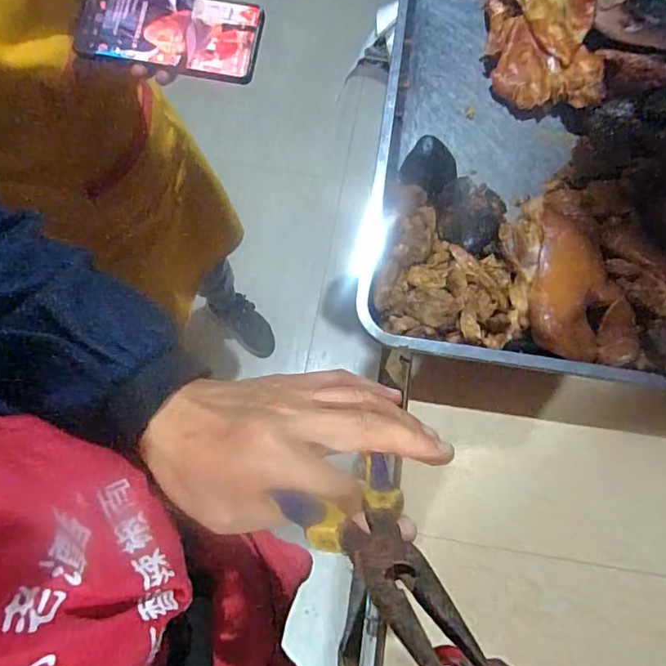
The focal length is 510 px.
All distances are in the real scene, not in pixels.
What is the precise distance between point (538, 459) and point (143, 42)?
1.694ft

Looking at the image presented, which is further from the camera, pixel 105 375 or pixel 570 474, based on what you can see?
pixel 570 474

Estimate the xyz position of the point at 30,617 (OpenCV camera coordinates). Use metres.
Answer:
(-0.130, 0.121, 0.239)

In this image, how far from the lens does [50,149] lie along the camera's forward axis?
47.9 cm

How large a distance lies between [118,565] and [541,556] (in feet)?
1.05

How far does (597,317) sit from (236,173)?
5.082ft

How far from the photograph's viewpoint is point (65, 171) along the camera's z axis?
0.51 meters

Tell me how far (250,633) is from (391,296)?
0.28m

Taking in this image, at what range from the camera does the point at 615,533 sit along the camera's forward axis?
43.3cm

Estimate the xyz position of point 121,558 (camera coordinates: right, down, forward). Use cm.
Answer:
(-10.6, 11.2, 27.3)

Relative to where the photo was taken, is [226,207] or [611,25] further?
[226,207]

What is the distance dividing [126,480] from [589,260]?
0.43 meters

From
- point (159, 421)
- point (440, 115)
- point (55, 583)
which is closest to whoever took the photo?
point (55, 583)

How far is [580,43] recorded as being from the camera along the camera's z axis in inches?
24.42

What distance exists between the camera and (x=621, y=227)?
50.5 centimetres

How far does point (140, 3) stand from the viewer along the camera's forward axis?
0.44 meters

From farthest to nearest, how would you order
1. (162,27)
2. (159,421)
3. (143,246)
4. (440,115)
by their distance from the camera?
(143,246) → (440,115) → (162,27) → (159,421)

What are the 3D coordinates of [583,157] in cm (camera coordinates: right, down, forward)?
(29.2, -20.5, 56.0)

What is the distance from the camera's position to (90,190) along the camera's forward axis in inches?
21.71

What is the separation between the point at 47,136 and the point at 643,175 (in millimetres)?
605

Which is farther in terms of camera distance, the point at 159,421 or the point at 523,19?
the point at 523,19

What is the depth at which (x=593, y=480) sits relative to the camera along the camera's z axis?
45.4 cm

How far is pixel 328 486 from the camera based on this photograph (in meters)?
0.27
